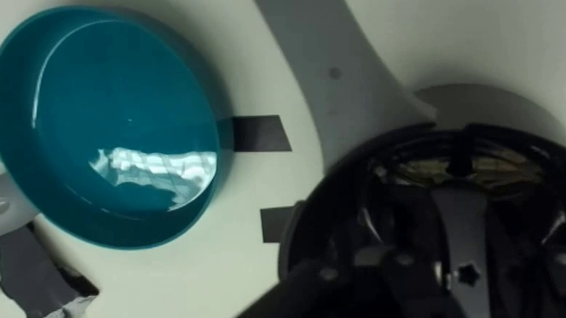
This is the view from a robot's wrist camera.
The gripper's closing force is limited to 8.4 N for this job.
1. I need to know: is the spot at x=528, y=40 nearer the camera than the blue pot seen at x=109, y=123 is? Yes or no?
yes
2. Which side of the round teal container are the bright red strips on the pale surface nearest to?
The strips aren't red; they're dark, and nearest its right side.
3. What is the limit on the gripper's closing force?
8.4 N
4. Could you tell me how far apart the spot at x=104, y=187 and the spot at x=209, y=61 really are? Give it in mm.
93
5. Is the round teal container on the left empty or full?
It looks empty, with only light reflecting off its inside.
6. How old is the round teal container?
The photo can't show how old the container is.
